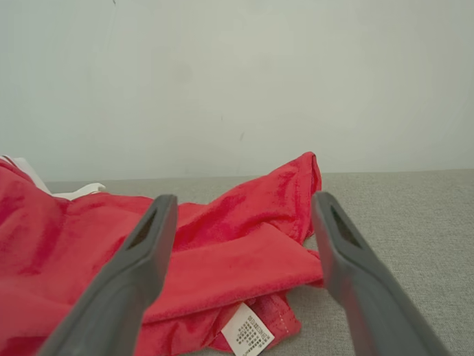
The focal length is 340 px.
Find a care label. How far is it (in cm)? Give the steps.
Pixel: (247, 334)
Endpoints: (230, 319), (260, 352)
Size in pixels = sqrt((260 - 230)^2 + (352 - 319)^2) = 45 px
Actual size: about 2.9 cm
Depth = focal length * actual size / size in pixels = 340 * 2.9 / 45 = 21.9 cm
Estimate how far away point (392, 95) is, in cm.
56.6
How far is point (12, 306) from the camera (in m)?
0.210
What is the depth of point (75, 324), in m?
0.063
